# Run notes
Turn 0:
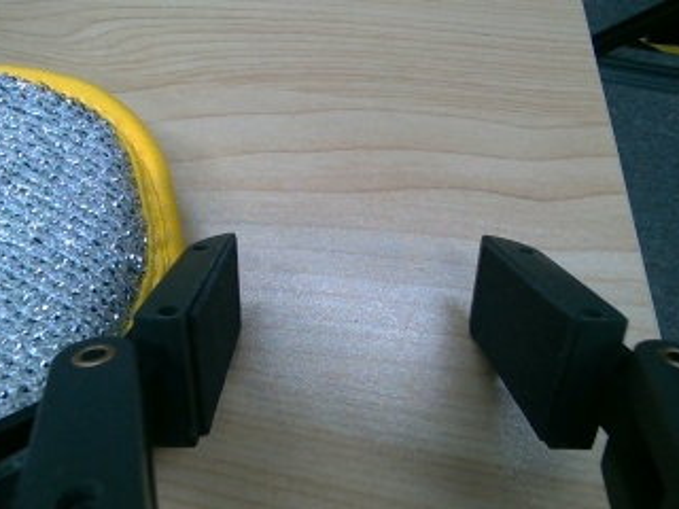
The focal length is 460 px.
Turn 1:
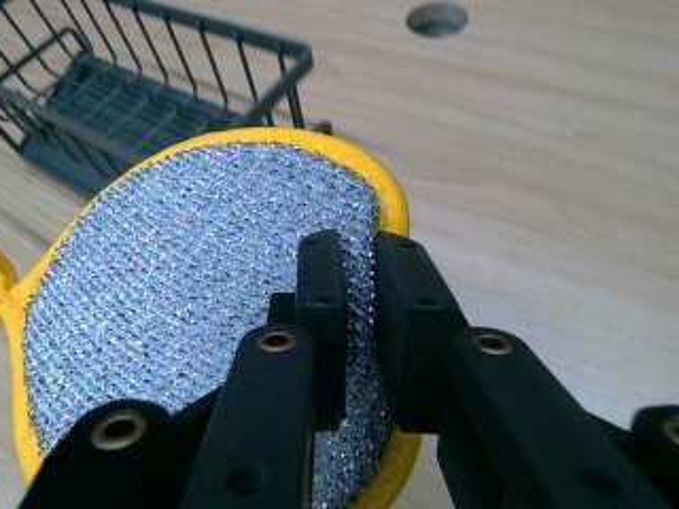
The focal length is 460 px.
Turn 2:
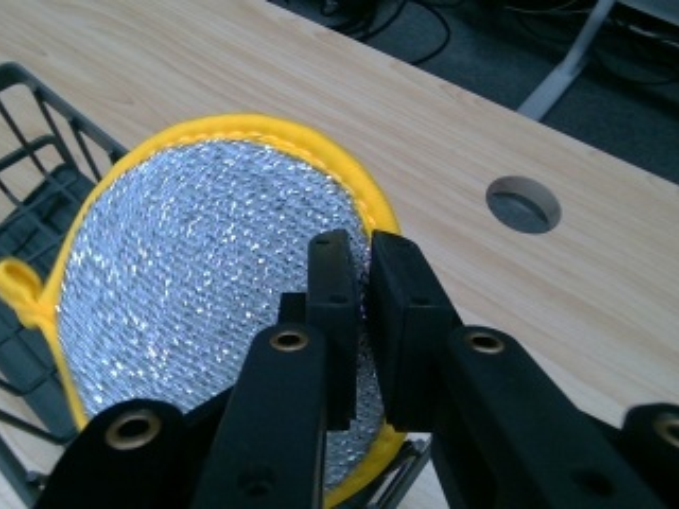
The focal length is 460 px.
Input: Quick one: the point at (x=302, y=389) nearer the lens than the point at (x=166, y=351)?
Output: Yes
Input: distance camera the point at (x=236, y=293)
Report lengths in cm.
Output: Roughly 10.9 cm
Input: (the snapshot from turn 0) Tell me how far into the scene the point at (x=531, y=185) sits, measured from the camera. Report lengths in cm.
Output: Roughly 13.2 cm
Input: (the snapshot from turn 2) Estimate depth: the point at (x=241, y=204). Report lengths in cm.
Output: Roughly 11.2 cm
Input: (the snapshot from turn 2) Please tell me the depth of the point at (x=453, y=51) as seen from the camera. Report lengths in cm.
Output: Roughly 140.2 cm
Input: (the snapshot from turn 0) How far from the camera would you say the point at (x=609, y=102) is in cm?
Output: Roughly 106.3 cm
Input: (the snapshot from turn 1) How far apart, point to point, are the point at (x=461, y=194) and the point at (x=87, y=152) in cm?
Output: Roughly 23.9 cm
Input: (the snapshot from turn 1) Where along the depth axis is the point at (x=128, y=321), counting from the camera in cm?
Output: Roughly 10.3 cm
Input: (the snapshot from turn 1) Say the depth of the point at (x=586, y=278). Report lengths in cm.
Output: Roughly 24.9 cm
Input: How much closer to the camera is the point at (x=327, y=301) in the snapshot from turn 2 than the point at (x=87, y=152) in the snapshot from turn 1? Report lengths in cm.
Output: 21.3 cm
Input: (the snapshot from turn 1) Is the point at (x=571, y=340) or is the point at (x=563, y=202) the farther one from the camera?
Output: The point at (x=563, y=202)
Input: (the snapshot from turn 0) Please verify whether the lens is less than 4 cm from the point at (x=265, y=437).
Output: No
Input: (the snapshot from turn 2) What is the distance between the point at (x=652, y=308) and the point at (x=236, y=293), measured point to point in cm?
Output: Roughly 26.9 cm
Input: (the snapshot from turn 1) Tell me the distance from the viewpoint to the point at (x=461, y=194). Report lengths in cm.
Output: Roughly 28.8 cm
